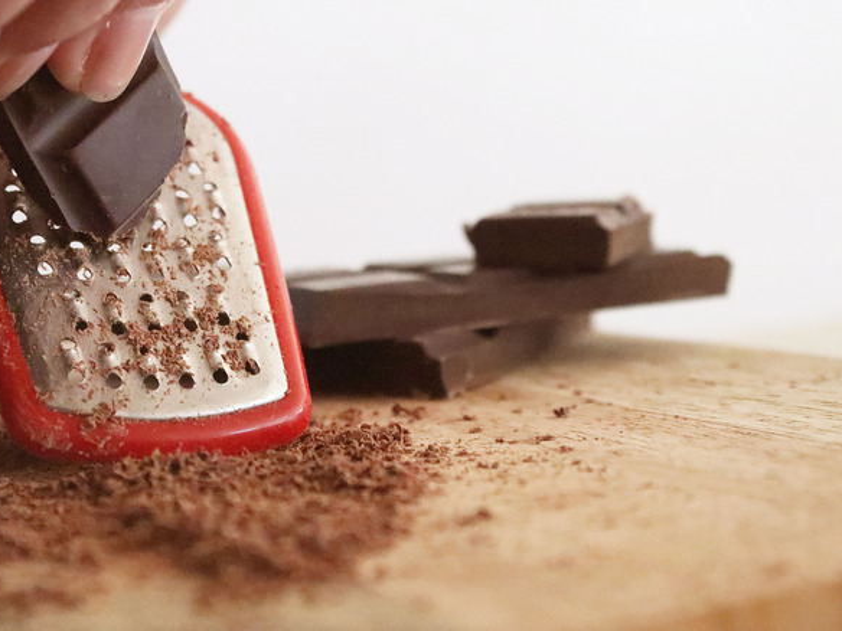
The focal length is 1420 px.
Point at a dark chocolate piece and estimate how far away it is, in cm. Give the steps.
Location: (486, 296)
Edge pixels: (296, 313), (728, 270)
Span in the image = √((728 - 296)² + (313 - 270)²) = 434 px
True span ≈ 8.7 cm
Distance from the camera = focal length × true span / span in the image = 1420 × 8.7 / 434 = 28.5 cm
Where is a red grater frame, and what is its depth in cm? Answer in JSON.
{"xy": [16, 369], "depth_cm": 22.1}
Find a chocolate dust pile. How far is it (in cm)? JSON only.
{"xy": [118, 506], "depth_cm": 19.7}
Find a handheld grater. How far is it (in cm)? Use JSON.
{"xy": [124, 304], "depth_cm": 23.3}
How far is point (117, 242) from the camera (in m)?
0.24
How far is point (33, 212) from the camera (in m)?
0.24
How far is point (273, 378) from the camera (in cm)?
23.3
